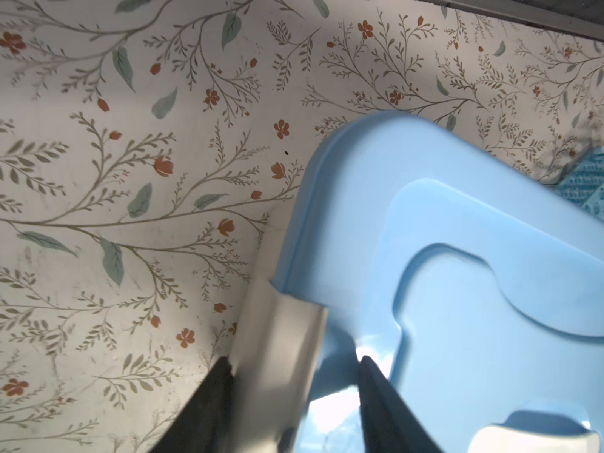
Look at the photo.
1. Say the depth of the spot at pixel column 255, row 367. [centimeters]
8.2 centimeters
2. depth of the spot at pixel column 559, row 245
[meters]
0.127 meters
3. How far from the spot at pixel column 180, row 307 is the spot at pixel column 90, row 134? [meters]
0.158 meters
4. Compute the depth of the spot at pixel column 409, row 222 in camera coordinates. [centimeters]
10.0 centimeters
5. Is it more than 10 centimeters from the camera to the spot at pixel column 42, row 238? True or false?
True
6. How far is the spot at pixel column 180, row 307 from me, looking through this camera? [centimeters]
23.5 centimeters
